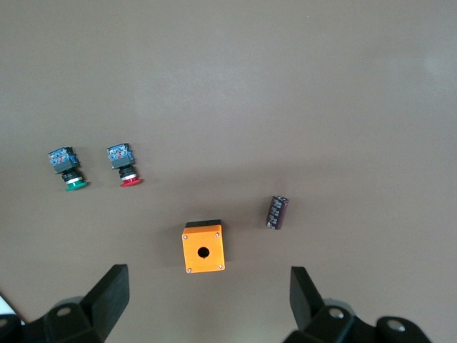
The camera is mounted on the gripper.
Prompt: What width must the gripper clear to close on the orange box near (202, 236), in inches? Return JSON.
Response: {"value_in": 2.8}

